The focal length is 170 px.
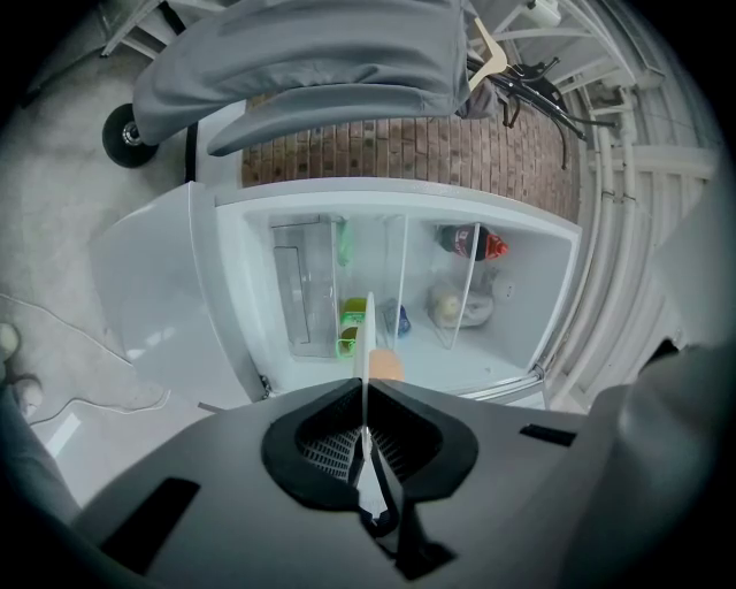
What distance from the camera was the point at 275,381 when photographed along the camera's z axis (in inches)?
14.93

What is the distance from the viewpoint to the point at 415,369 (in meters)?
0.474

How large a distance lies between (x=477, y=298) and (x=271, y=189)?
72.0 cm

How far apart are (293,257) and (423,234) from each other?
528 millimetres

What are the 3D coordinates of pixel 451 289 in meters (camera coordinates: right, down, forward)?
(0.338, -0.017, 0.653)

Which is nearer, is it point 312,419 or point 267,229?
point 312,419

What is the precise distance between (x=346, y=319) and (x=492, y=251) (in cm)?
45.5

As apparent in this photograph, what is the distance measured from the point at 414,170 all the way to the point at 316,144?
19.38 inches

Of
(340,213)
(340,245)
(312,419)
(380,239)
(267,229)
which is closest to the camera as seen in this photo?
(312,419)

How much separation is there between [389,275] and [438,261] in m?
0.229

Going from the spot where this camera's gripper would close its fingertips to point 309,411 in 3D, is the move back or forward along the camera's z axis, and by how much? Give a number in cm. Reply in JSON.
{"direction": "back", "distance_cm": 4.3}

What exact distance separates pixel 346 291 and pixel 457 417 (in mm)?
661

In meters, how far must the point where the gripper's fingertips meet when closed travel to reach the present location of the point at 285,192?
0.279

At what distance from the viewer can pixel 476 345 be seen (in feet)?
1.826

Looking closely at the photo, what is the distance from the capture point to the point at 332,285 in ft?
1.365

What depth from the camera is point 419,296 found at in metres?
0.780

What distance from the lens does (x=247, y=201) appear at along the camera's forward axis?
0.761 ft

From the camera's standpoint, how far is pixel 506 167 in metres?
0.677

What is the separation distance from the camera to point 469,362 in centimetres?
48.4

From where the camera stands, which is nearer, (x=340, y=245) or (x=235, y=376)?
(x=235, y=376)

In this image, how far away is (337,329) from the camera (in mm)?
459

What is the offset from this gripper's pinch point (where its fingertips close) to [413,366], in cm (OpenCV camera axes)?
(13.1, 16.4, 37.5)

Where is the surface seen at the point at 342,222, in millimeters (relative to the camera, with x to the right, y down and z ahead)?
(-80, -230, 535)

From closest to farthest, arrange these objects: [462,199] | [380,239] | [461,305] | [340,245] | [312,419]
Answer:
[312,419] < [462,199] < [461,305] < [340,245] < [380,239]

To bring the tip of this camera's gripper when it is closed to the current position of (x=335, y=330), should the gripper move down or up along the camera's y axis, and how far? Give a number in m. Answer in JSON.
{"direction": "down", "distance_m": 0.047}

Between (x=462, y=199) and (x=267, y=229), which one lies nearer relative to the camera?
(x=462, y=199)

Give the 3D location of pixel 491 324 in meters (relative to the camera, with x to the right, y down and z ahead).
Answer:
(0.491, 0.124, 0.592)
